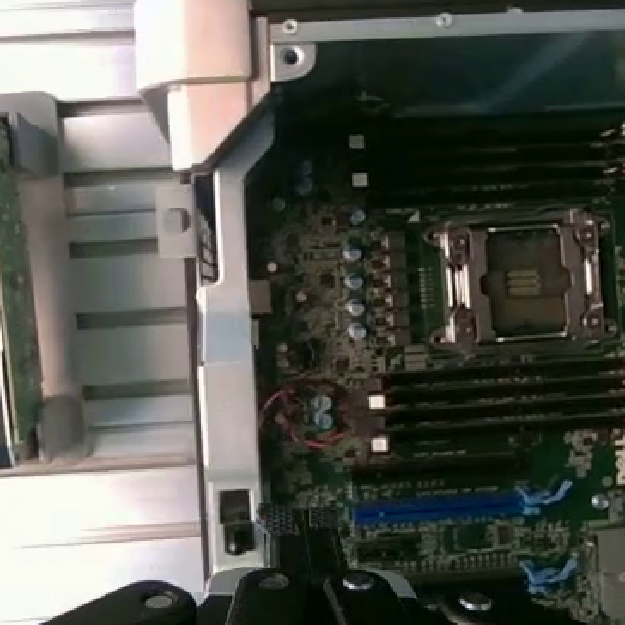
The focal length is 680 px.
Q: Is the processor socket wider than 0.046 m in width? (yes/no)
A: Yes.
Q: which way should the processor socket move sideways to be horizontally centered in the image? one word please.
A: left
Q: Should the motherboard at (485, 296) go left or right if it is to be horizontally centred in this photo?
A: left
